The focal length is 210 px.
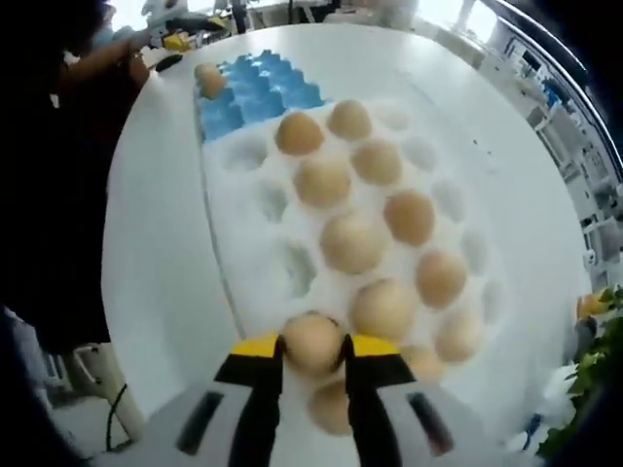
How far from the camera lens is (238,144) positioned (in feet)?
0.53

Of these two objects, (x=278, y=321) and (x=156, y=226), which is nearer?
(x=278, y=321)

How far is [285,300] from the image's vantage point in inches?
4.97

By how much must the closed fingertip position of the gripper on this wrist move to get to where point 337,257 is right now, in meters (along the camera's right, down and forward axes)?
(0.003, -0.044, 0.003)

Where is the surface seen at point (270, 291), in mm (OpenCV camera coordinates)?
(-29, 34, 128)

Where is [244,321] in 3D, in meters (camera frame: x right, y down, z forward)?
(-0.046, 0.054, 0.121)

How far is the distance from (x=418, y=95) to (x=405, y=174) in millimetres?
230

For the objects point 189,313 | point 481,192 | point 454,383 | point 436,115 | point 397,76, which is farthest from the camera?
point 397,76

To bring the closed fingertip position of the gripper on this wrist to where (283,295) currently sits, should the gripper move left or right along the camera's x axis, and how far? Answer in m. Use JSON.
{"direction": "left", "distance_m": 0.031}

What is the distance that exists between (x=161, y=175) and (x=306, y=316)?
23.2cm

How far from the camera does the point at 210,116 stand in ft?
0.59

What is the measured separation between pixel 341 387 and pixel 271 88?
296 mm

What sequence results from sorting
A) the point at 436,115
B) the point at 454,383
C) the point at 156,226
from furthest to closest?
the point at 436,115, the point at 156,226, the point at 454,383

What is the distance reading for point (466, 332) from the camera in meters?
0.11

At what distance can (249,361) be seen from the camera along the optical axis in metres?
0.08

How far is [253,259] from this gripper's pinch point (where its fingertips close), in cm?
6.8

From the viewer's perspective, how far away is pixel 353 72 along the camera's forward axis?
0.848 feet

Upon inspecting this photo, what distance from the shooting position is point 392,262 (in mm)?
129

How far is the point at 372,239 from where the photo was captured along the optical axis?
0.430ft

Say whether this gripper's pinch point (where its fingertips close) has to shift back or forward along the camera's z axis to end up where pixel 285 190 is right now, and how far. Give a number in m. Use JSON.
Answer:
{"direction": "forward", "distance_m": 0.021}

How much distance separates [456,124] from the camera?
9.10 inches

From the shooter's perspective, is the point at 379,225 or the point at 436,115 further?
the point at 436,115

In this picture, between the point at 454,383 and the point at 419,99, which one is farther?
the point at 419,99

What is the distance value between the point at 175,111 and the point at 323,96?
0.802 feet

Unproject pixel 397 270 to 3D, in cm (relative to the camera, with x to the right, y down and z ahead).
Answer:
(5.5, 2.1, 12.8)

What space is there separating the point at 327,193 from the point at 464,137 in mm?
268

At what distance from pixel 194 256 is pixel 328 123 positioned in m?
0.17
